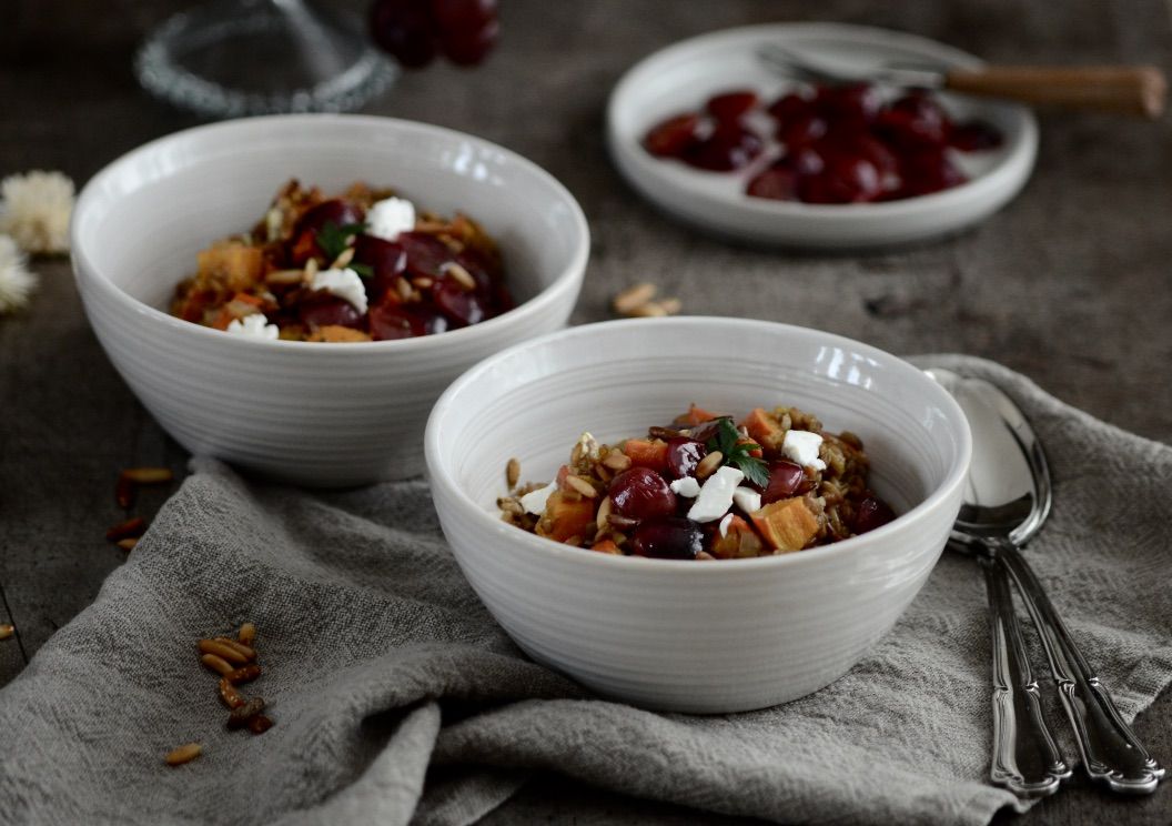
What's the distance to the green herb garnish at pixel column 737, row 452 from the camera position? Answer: ~60.4 cm
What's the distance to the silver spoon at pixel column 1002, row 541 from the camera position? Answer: ~65.7 cm
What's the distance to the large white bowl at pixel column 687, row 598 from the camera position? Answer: ~55.2 cm
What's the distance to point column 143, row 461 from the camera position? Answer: ~70.8 cm
